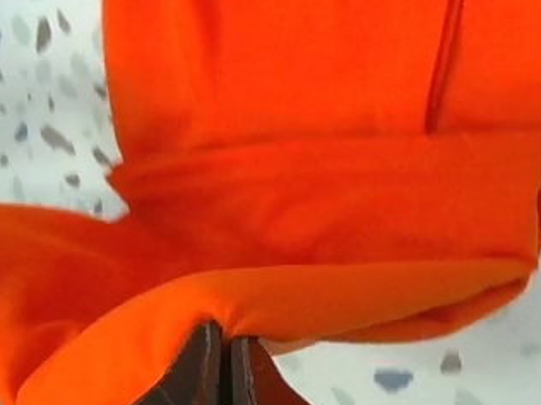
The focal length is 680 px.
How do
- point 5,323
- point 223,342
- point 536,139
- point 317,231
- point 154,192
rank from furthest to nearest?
point 154,192 → point 317,231 → point 536,139 → point 5,323 → point 223,342

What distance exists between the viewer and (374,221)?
0.911 ft

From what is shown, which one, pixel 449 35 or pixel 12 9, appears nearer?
pixel 449 35

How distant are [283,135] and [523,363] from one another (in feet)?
0.453

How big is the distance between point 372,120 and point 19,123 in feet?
0.795

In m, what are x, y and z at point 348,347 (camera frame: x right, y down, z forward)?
(0.037, 0.069, 0.317)

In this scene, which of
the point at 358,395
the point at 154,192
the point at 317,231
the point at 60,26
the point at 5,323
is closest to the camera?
the point at 5,323

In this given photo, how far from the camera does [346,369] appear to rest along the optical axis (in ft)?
1.050

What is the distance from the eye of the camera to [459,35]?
0.837ft

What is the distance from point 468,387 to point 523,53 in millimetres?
137

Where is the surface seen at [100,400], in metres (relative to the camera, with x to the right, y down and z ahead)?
(-0.045, 0.053, 0.173)

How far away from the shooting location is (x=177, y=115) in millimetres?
333

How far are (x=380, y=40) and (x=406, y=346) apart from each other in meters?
0.132

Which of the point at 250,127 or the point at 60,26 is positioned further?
the point at 60,26

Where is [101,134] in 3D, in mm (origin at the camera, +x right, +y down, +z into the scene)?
(-95, -38, 378)

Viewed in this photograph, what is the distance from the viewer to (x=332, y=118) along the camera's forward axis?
28.8cm

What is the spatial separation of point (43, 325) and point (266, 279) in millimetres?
95

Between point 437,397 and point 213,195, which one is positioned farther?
point 213,195

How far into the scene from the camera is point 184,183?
0.334 metres

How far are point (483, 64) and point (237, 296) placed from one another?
15.0cm

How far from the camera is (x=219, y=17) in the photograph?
0.313 m

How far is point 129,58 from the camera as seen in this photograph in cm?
33.9

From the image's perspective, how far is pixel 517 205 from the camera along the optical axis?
0.246 m
